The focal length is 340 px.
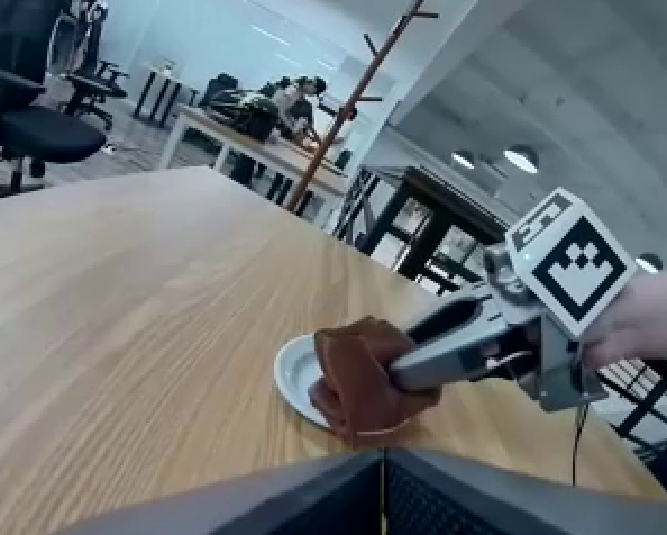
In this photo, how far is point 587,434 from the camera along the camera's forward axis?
0.516m

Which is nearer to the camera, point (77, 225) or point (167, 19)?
point (77, 225)

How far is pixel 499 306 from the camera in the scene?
23.0 cm

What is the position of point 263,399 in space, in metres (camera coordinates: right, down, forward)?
(-0.056, 0.102, 0.254)

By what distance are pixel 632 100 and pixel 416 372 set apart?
4745 mm

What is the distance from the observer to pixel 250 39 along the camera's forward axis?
468.2 centimetres

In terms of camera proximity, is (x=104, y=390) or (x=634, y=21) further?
(x=634, y=21)

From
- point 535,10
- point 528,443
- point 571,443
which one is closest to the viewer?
point 528,443

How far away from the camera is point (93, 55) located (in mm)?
2741

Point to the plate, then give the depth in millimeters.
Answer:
(299,372), 295 millimeters

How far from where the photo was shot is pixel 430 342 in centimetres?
25.1

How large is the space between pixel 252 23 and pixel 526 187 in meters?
5.448

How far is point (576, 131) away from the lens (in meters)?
4.087

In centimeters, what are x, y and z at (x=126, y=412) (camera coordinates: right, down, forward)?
(-12.7, 8.6, 18.2)

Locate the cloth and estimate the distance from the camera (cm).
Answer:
(367, 372), 22.2 cm

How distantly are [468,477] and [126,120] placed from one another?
17.750 ft

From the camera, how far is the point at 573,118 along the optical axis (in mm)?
3877

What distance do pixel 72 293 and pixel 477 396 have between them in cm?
49.8

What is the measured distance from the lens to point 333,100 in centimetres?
503.4
